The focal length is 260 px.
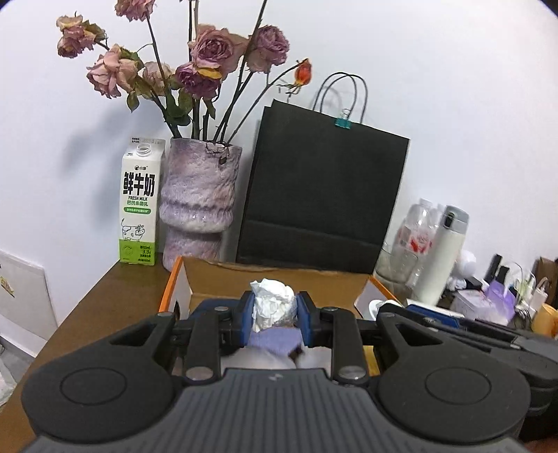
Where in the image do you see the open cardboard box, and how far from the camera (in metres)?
(222, 278), 0.396 metres

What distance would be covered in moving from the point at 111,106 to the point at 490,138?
3.209ft

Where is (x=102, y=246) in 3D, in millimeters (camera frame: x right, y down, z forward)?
(-422, 31, 532)

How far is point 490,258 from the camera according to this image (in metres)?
0.647

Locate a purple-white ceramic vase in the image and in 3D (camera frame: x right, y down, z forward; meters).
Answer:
(195,201), at (-0.125, -0.049, 0.390)

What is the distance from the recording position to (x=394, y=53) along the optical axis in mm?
441

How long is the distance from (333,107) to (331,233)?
26.0 cm

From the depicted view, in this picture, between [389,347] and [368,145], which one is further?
[368,145]

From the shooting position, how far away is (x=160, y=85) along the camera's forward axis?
13.05 inches

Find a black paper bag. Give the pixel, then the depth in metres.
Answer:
(324, 195), 0.430 metres

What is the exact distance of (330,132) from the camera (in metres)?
0.408

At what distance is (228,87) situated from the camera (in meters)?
0.447

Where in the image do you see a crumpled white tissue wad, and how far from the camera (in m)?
(274, 303), 0.137 m

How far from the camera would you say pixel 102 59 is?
0.220m

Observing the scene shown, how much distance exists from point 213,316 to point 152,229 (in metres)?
0.395

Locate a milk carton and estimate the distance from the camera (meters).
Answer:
(137, 201), 0.409 meters

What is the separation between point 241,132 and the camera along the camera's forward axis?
483mm

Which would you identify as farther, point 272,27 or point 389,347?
point 272,27

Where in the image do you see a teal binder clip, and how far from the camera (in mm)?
[343,122], 404 mm

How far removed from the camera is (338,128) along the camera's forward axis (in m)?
0.407

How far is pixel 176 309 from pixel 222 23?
0.533m

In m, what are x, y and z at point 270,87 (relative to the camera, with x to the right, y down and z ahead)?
(-0.011, -0.286, 0.457)

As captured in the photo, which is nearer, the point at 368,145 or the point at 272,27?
the point at 272,27
